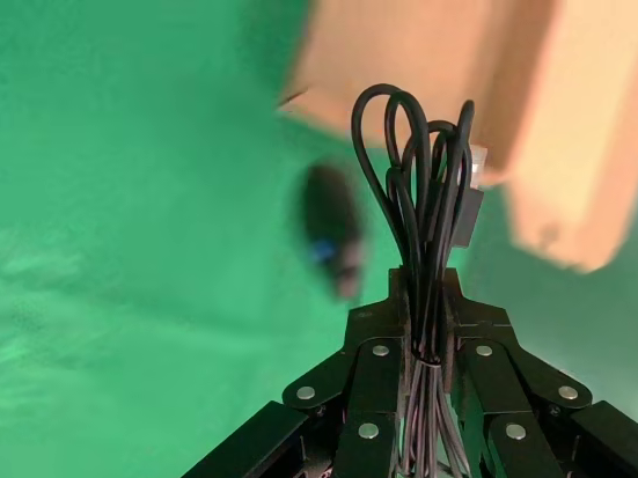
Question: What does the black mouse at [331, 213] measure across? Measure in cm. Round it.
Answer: ~5 cm

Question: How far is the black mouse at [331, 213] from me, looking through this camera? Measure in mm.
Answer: ~392 mm

